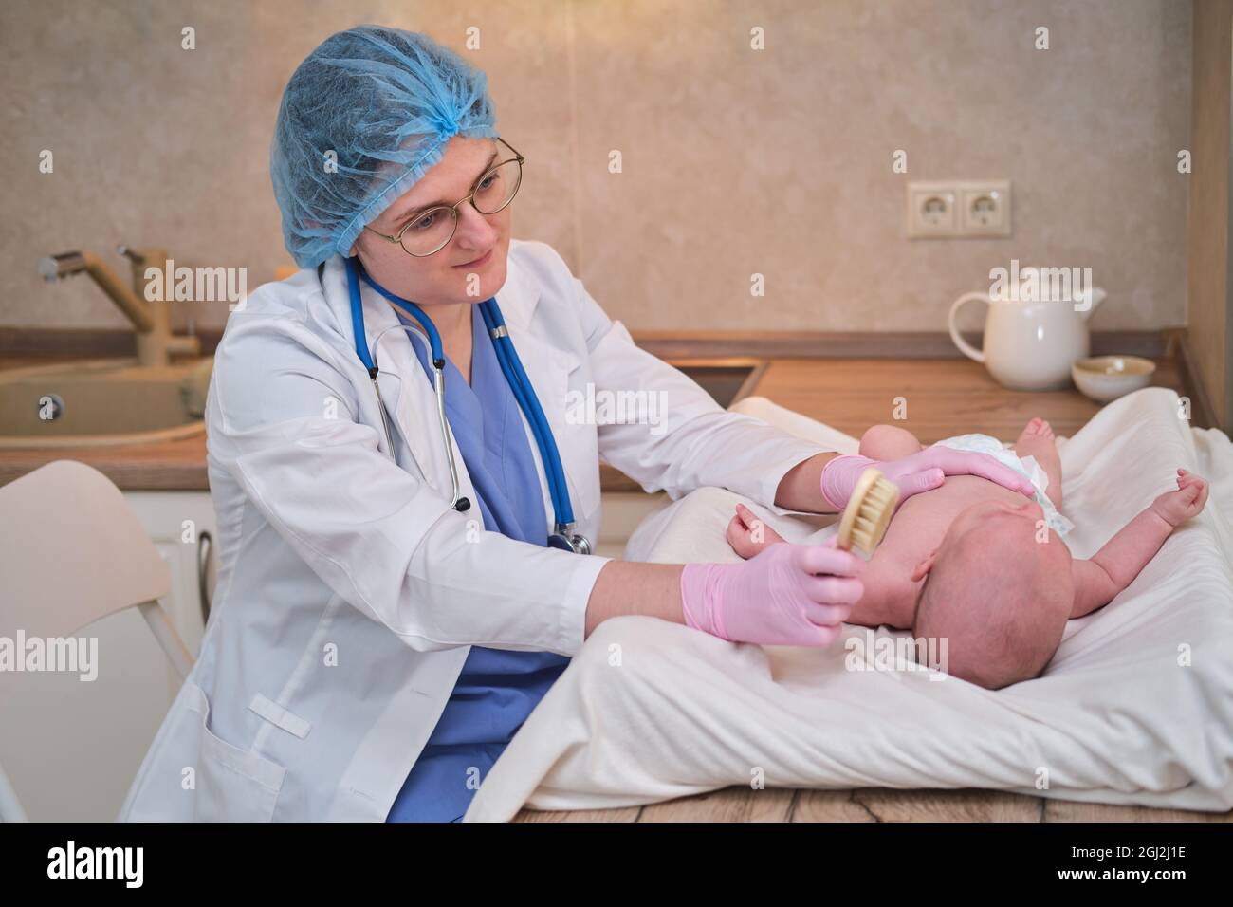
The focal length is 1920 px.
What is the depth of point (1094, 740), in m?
1.33
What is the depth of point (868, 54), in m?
2.63
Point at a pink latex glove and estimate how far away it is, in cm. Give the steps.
Pixel: (919, 474)
Endpoints: (822, 476), (1030, 481)
Span in pixels = sqrt((1030 - 822)**2 + (481 - 476)**2) = 208 px
Real span ~ 18.8 cm
Distance from the camera = focal length * real span / span in pixels = 1920 * 18.8 / 208 = 173.5 cm
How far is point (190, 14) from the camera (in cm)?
278.4
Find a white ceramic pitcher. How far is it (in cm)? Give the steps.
Pixel: (1031, 337)
Endpoints: (954, 344), (1088, 332)
Span in pixels = sqrt((1088 - 954)**2 + (344 - 332)**2) = 135 px
Real span ~ 17.1 cm
Distance from the camera = focal length * real span / span in pixels = 1920 * 17.1 / 135 = 243.2 cm
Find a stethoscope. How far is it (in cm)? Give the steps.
Pixel: (512, 379)
Endpoints: (346, 261), (588, 552)
Span in pixels = sqrt((588 - 346)**2 + (552 - 261)**2) = 378 px
Real span ~ 36.3 cm
Distance from the camera = focal length * real span / span in pixels = 1920 * 36.3 / 378 = 184.4 cm
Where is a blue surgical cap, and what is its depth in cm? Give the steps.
Pixel: (366, 131)
Endpoints: (283, 237), (443, 47)
Span in pixels = sqrt((443 - 283)**2 + (237 - 47)**2) = 248 px
Real span ~ 22.0 cm
Distance from the camera = focal length * real span / span in pixels = 1920 * 22.0 / 248 = 170.3 cm
